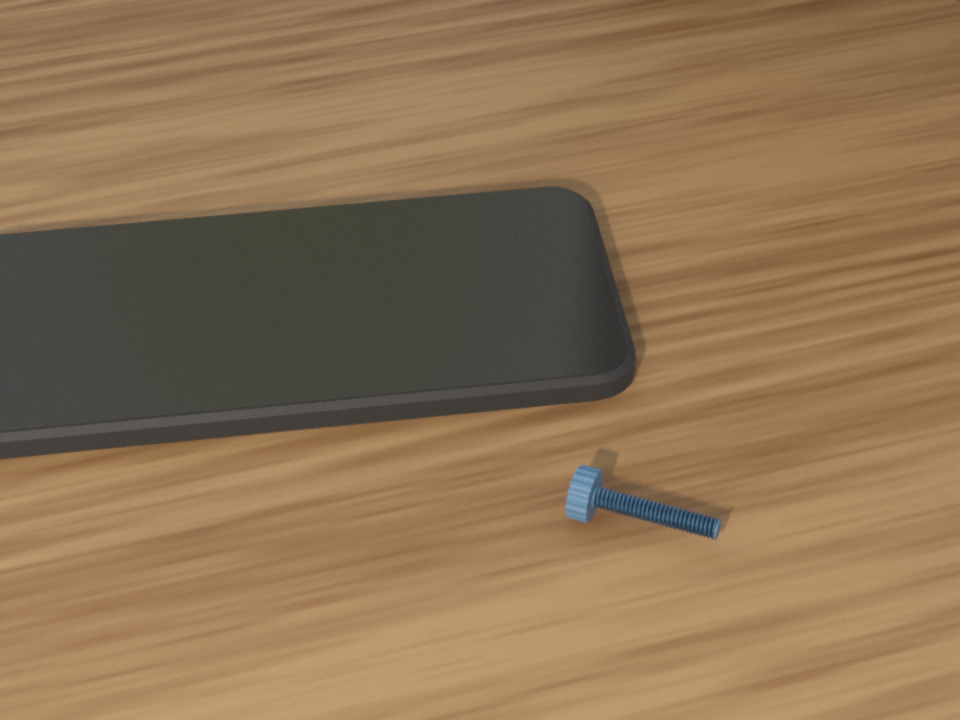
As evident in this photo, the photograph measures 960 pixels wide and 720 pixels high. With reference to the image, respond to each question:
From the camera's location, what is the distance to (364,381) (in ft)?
1.495

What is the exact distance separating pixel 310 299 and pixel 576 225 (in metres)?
0.071

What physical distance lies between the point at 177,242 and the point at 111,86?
0.089m

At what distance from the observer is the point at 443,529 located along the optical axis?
0.431m

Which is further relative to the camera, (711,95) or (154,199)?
(711,95)

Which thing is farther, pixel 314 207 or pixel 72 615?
pixel 314 207

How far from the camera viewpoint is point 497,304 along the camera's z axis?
1.563 feet

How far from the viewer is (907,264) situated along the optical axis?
19.68 inches

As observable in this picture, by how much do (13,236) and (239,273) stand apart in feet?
0.199

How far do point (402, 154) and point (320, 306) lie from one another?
77 millimetres

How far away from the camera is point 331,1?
23.59 inches

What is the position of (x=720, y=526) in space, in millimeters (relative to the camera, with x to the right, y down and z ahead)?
(52, 36, 423)

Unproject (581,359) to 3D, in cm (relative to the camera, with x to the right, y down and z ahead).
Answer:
(2.4, 0.0, 46.1)

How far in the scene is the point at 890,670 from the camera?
1.313 ft

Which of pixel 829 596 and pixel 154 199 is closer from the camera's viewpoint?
pixel 829 596

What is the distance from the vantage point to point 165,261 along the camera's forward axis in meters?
0.490

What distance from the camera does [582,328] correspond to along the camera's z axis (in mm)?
469
